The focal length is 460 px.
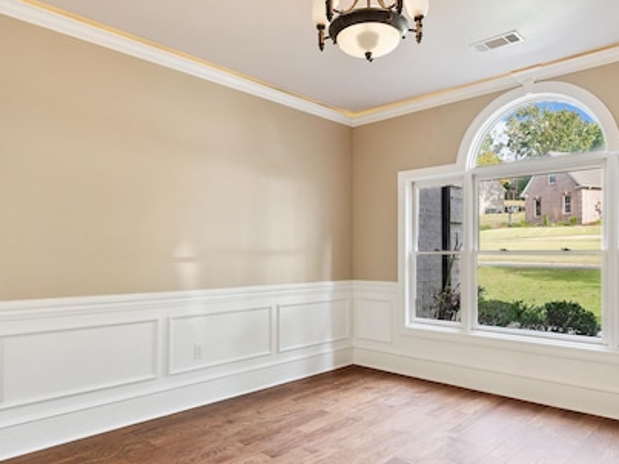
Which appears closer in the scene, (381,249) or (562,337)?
(562,337)

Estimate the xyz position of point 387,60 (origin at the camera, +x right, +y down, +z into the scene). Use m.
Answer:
(0.65, -1.39, 3.82)

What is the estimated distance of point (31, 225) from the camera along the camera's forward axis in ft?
9.95

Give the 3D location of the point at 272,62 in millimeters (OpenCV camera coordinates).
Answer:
(-298, -1393, 3904)

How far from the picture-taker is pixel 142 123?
3.61 metres

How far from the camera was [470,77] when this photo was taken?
13.6ft

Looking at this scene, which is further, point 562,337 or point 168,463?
point 562,337

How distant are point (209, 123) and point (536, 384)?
11.8 ft

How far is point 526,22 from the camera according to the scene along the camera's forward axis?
3177 millimetres

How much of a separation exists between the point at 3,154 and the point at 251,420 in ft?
8.06

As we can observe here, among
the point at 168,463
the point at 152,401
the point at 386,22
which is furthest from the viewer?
the point at 152,401

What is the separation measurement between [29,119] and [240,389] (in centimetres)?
264

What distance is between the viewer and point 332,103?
16.2 ft

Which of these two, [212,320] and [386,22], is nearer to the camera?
[386,22]

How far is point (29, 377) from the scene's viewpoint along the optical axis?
295 cm

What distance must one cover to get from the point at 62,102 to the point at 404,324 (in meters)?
3.58

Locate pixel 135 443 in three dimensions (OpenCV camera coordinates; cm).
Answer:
(-117, 143, 306)

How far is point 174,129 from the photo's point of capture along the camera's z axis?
12.5 feet

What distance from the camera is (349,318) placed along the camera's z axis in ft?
17.0

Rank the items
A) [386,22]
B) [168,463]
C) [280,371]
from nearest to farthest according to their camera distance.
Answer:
[386,22] → [168,463] → [280,371]

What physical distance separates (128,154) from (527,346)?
3.61 m

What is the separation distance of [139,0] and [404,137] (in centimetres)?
283

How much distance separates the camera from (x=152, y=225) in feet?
11.9
